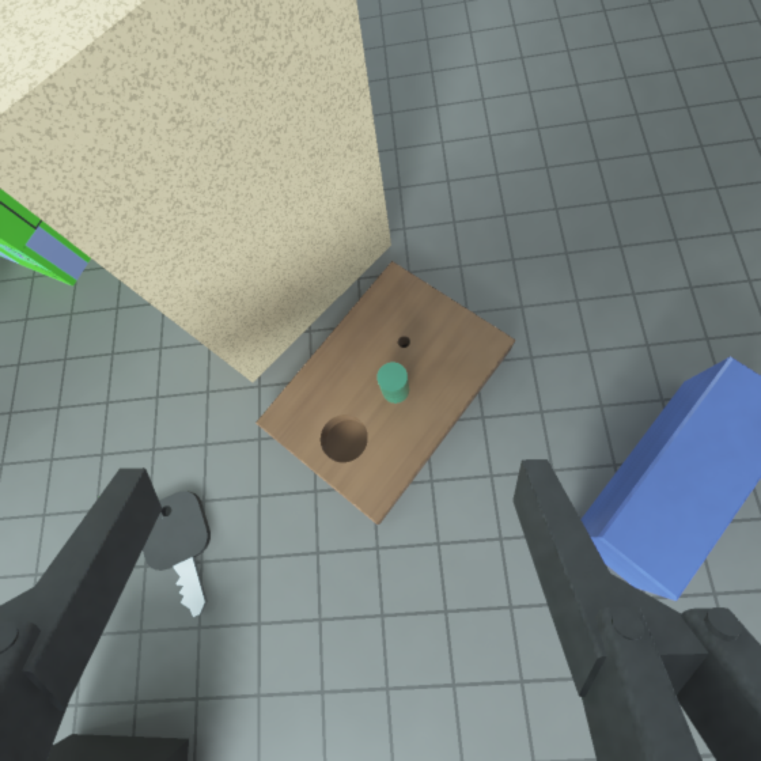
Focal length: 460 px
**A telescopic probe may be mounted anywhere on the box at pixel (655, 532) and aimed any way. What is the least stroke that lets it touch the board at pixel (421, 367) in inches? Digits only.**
2.1

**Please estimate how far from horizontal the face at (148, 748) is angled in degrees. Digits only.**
90

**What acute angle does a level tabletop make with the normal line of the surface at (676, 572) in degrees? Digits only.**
90

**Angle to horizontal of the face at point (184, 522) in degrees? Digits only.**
0

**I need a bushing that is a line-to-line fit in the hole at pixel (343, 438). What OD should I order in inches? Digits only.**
0.7

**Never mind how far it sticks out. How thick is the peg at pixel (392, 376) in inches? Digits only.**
0.4

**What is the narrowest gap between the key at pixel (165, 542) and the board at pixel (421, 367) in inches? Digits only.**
1.4

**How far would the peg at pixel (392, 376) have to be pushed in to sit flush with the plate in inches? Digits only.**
0.6

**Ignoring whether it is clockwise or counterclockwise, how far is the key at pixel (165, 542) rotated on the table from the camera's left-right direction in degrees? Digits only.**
66

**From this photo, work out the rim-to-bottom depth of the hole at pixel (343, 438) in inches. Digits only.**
0.4

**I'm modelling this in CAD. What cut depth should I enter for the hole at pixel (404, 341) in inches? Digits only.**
0.3

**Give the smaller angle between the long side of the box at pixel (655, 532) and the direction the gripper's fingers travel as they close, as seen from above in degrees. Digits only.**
48

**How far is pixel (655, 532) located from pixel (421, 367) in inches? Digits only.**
3.4

